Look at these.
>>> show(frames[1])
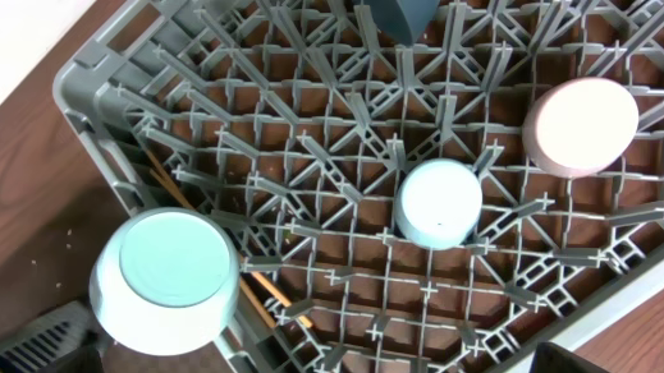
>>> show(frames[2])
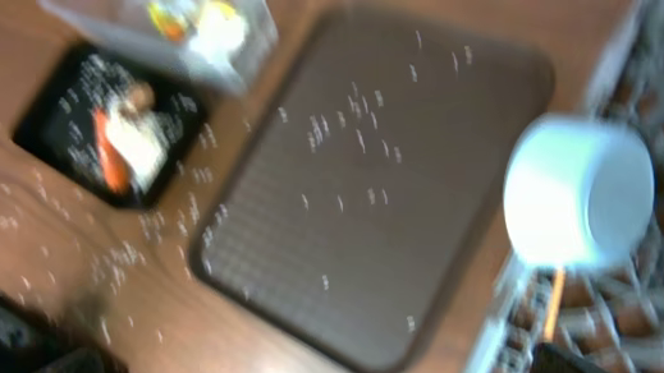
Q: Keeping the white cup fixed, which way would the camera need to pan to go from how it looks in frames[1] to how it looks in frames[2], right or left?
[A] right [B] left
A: B
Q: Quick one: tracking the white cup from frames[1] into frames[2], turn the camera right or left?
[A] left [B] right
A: B
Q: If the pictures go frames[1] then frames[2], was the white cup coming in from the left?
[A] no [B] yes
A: B
